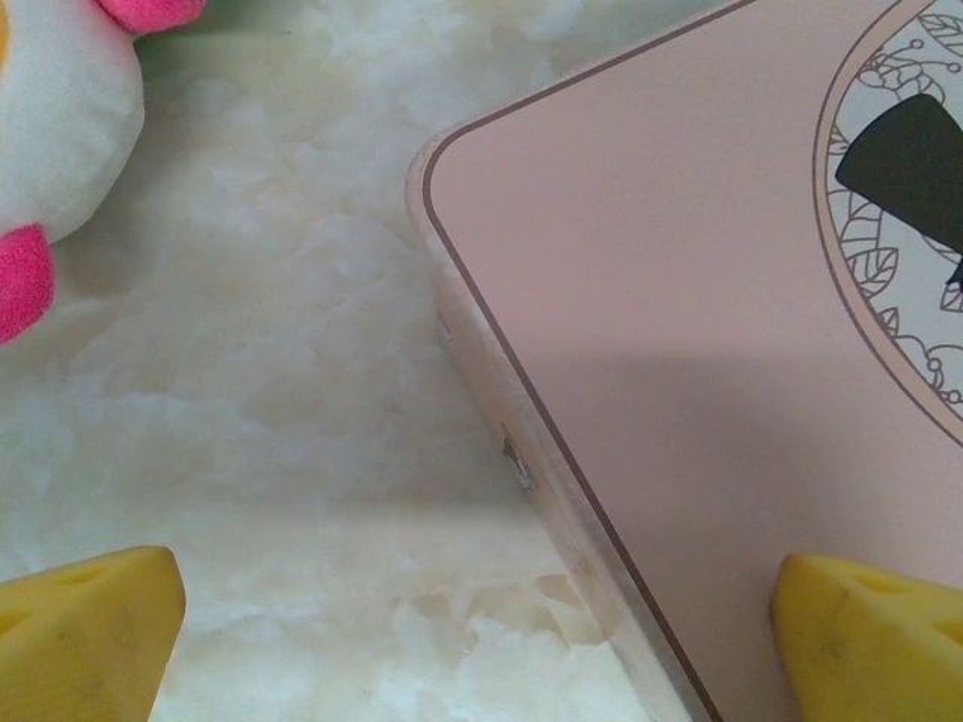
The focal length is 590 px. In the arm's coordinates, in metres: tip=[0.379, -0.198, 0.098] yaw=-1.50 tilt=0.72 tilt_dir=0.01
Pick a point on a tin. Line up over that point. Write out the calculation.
Tin: at (677, 376)
Where the gripper would land: (460, 554)
Gap right in the image ≈ 0.035 m
Gap up in the image ≈ 0.034 m
Image right, in the arm's axes = (cos(yaw), sin(yaw)) = (cos(-1.50), sin(-1.50)) = (0.071, -0.997)
Image up, in the arm's axes = (-sin(yaw), cos(yaw)) = (0.997, 0.071)
Move = gap right × image right + gap up × image up = 0.035 × (0.071, -0.997) + 0.034 × (0.997, 0.071) = (0.036, -0.032) m
Target = tip + move = (0.379, -0.198) + (0.036, -0.032) = (0.415, -0.230) m
Length of the move = √(0.036² + (-0.032)²) = 0.048 m
Lined up before moving (within 0.02 m)? 0.048 ≥ 0.02, so no
